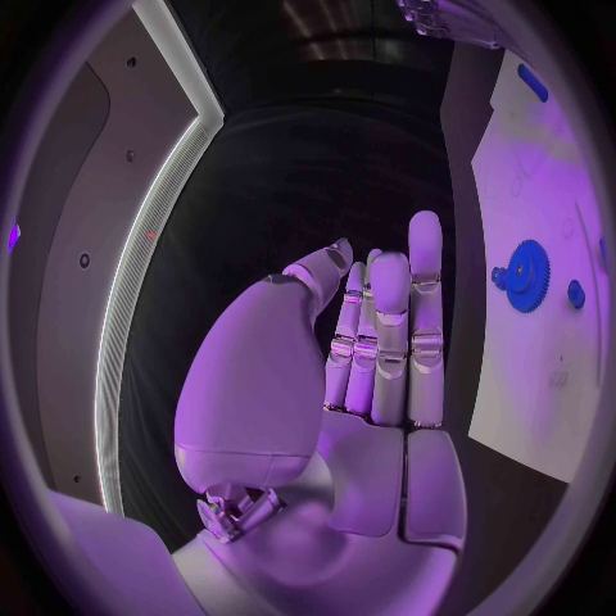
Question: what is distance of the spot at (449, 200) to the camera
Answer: The spot at (449, 200) sits about 21.2 in away.

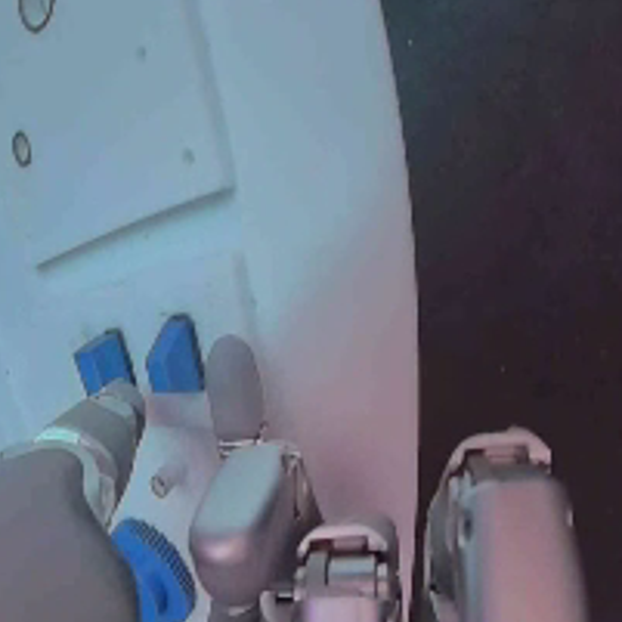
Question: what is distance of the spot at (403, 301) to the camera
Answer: The spot at (403, 301) sits about 4.8 in away.

